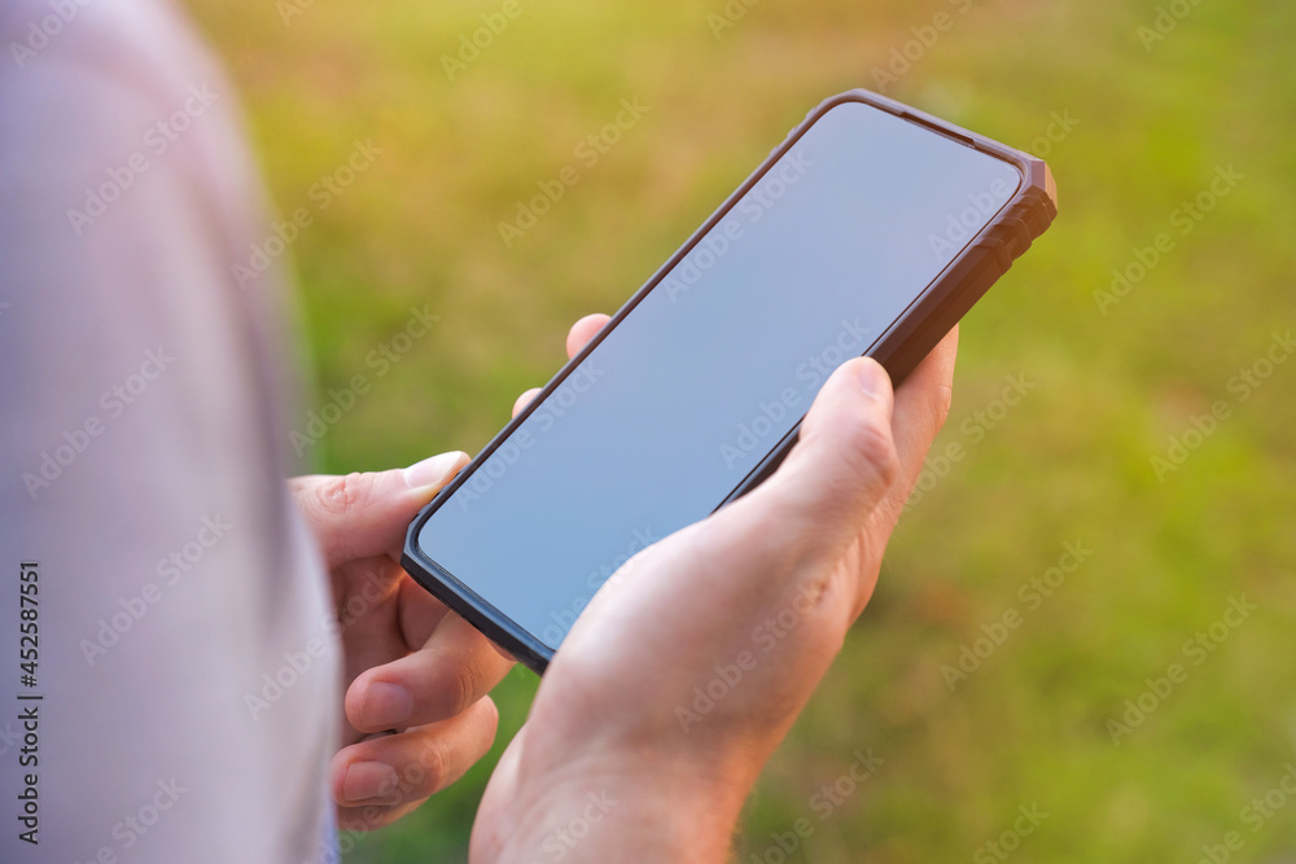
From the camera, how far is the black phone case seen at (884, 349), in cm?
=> about 31.9 cm
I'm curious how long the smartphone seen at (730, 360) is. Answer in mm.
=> about 172 mm
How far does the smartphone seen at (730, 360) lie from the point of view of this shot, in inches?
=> about 13.2 in
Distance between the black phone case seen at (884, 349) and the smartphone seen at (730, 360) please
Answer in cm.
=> about 3.8 cm
